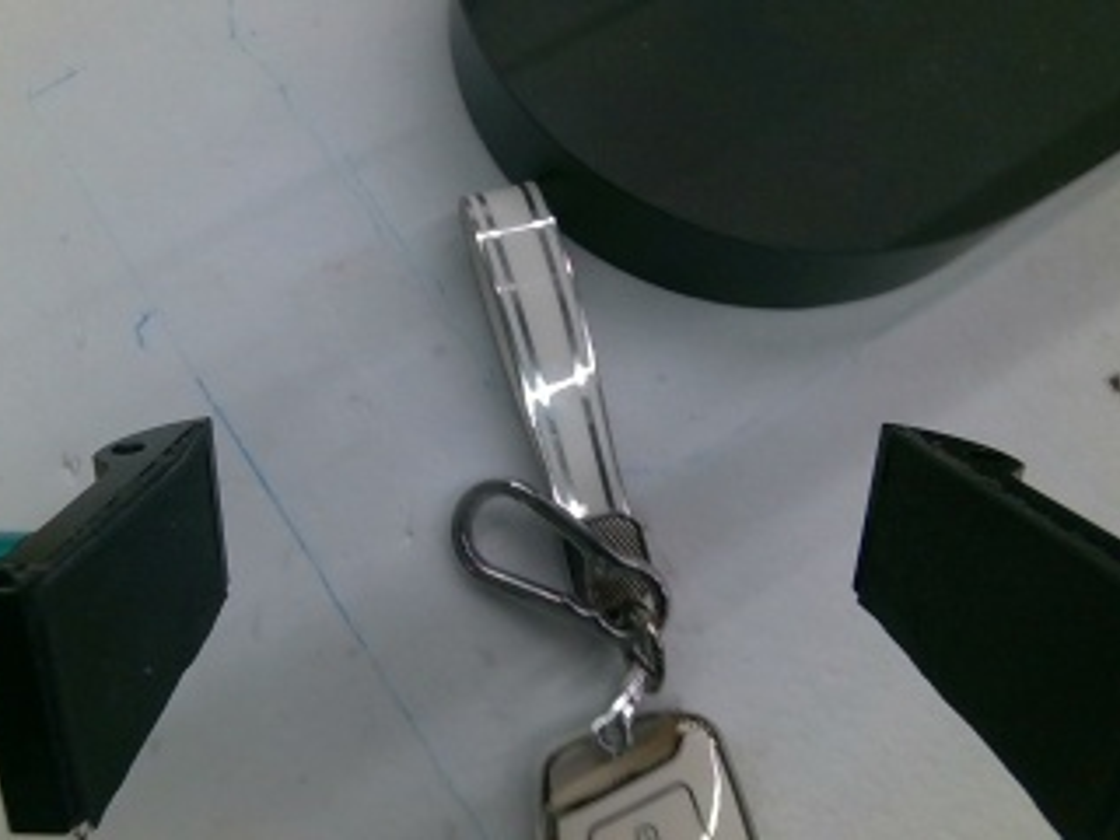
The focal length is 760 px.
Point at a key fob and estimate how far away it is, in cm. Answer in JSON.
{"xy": [652, 792], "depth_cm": 13.7}
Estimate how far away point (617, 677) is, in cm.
15.5
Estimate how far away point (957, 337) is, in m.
0.173
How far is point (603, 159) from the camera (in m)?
0.181
